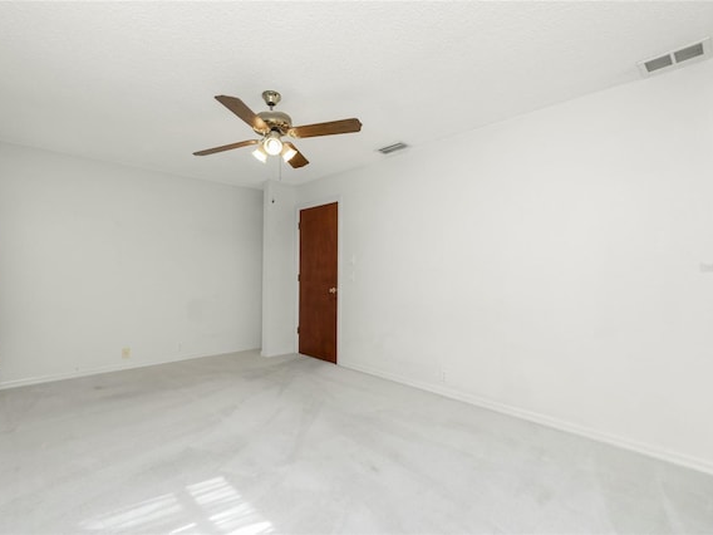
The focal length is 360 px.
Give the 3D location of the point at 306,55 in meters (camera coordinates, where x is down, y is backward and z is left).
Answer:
(-1.31, -2.23, 0.31)

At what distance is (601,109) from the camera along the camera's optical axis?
2.75m

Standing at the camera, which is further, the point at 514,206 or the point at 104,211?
the point at 104,211

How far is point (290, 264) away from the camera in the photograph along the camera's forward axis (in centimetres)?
544

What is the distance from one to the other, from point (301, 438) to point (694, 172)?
3165 millimetres

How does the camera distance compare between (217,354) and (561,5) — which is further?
(217,354)

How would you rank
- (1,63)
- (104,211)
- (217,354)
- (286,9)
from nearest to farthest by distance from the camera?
(286,9) → (1,63) → (104,211) → (217,354)

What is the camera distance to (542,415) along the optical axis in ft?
9.77

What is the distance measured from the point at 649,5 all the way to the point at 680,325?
189 cm

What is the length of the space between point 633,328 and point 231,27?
320cm

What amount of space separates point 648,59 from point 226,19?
8.40ft

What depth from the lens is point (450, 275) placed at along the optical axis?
3646mm

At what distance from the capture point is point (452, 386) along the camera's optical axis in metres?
3.58

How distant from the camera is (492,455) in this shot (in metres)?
2.45

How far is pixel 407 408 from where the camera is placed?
3259 mm

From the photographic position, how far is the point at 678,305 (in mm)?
2436

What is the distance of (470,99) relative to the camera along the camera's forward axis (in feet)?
9.41

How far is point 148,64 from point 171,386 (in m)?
3.04

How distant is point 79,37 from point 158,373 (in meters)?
3.51

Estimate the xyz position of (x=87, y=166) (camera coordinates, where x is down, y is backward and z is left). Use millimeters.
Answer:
(-1197, -4156, 3197)

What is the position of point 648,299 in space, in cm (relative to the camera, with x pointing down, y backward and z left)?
(22, -254, -198)

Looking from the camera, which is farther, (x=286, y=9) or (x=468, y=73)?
(x=468, y=73)

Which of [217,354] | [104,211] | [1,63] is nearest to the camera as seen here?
[1,63]
